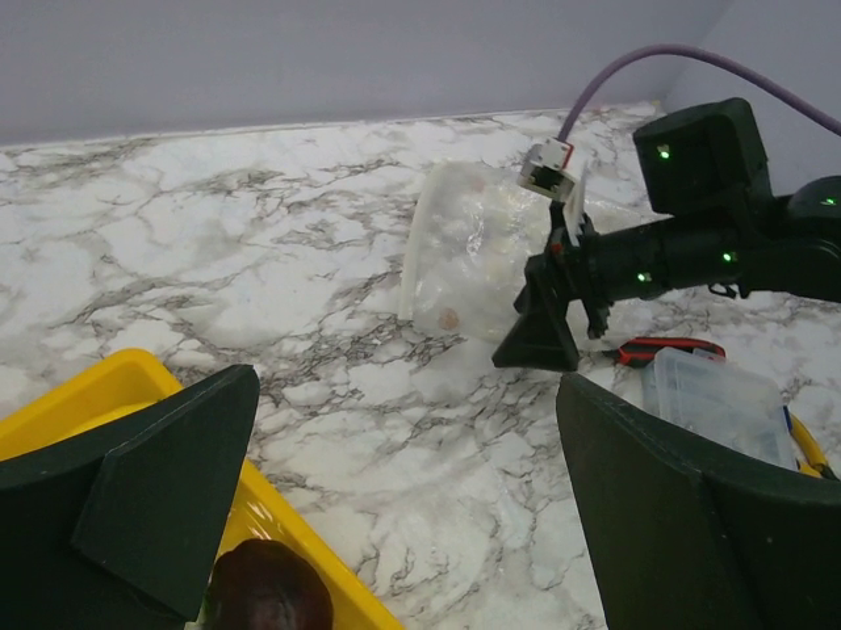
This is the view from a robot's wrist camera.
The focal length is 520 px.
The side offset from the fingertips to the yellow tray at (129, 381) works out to 20 cm left.
